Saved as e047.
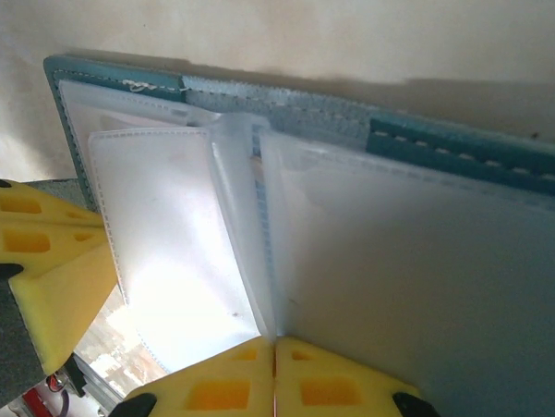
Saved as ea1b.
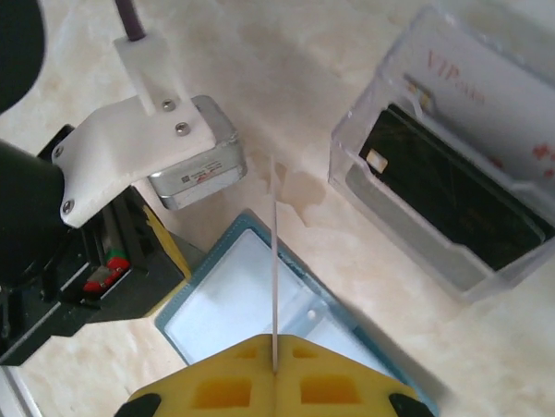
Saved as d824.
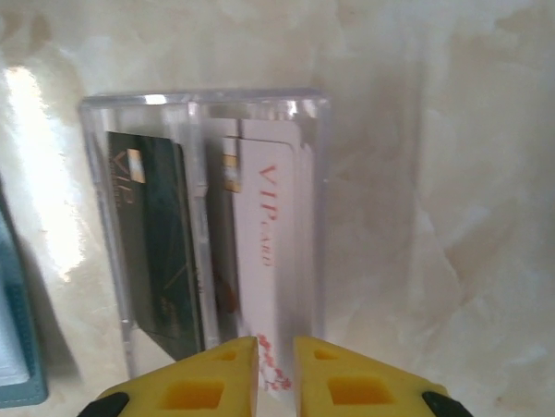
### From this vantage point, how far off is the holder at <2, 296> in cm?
15.3

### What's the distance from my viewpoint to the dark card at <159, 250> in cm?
12.3

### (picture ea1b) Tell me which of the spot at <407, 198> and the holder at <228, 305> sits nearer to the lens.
spot at <407, 198>

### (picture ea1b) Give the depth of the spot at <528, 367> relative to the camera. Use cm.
17.6

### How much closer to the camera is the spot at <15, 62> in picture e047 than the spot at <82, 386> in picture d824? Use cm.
5.9

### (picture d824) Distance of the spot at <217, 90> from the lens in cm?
14.3

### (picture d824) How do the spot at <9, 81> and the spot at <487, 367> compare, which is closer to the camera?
spot at <9, 81>

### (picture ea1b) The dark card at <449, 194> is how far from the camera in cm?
16.3

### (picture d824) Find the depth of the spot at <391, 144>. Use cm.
15.2

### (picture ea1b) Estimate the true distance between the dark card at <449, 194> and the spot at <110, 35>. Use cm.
29.6

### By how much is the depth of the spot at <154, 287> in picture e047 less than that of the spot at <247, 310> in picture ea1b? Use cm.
11.8

